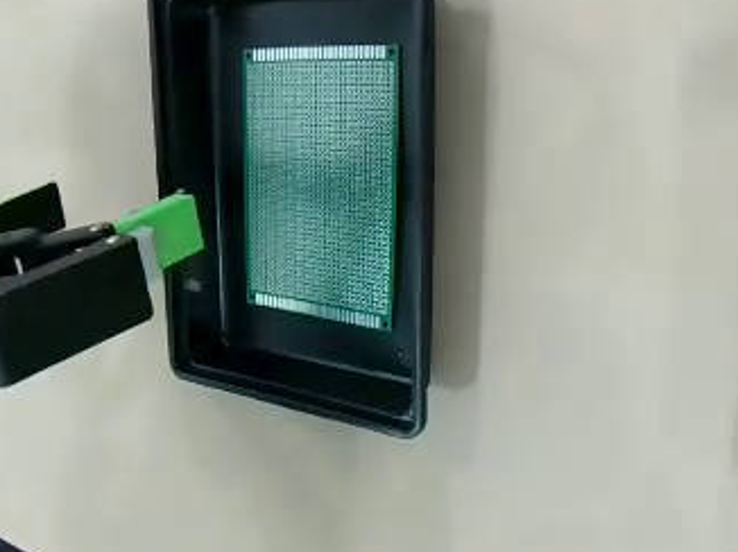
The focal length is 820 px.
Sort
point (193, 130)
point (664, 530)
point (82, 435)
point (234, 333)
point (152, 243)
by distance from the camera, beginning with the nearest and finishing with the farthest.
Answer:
point (152, 243) → point (664, 530) → point (193, 130) → point (234, 333) → point (82, 435)

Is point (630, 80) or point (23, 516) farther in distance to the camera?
point (23, 516)

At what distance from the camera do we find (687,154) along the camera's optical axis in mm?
272

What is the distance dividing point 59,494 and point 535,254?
14.62 inches

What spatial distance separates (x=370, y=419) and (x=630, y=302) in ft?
0.375

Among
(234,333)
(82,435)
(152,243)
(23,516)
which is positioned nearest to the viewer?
(152,243)

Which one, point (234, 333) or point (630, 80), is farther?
point (234, 333)

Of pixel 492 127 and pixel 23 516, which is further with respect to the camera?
pixel 23 516

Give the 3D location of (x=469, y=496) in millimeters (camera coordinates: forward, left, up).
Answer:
(343, -45, -95)

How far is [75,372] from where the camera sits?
1.544 ft

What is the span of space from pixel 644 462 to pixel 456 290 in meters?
0.102

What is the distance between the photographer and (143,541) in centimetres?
46.7

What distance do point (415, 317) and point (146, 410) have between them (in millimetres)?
207

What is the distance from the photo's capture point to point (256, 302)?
38.3 cm

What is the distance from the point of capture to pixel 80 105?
424 millimetres

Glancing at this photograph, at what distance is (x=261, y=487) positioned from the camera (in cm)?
40.5

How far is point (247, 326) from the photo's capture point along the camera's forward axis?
0.389 m

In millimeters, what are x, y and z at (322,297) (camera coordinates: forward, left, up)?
(363, 21, -9)

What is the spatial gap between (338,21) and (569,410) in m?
0.184

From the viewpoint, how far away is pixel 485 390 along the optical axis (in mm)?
330

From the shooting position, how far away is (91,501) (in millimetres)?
488

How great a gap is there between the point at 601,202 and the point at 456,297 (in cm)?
7.3

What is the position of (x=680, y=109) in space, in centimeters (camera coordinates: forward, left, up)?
(27.0, -11.0, 6.1)
